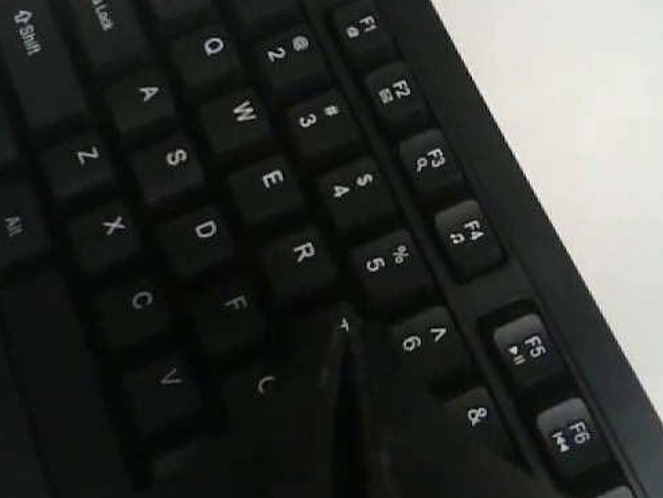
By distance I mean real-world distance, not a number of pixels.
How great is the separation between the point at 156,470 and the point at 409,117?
0.10 metres

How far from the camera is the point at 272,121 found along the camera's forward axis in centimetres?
15.8

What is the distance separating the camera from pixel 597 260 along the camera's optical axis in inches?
6.53

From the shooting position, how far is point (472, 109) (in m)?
0.16

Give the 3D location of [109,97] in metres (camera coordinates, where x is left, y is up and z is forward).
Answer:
(0.053, 0.036, 0.159)

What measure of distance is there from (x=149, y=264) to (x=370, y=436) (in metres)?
0.09

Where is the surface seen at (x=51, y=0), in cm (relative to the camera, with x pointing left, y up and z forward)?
(7.0, 6.2, 16.5)

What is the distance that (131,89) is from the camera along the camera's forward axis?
0.522 ft

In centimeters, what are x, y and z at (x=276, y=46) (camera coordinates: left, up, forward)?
(1.3, 4.9, 16.0)

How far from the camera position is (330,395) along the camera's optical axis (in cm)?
9.0

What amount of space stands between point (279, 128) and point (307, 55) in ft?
0.06

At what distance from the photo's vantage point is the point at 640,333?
16.3 centimetres

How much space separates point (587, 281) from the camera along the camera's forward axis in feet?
0.54

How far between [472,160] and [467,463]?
0.10m

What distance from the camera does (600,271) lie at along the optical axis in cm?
16.5

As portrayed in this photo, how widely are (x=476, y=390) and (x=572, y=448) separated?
0.87 inches

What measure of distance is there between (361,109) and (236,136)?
31mm

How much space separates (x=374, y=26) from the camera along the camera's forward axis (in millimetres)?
160
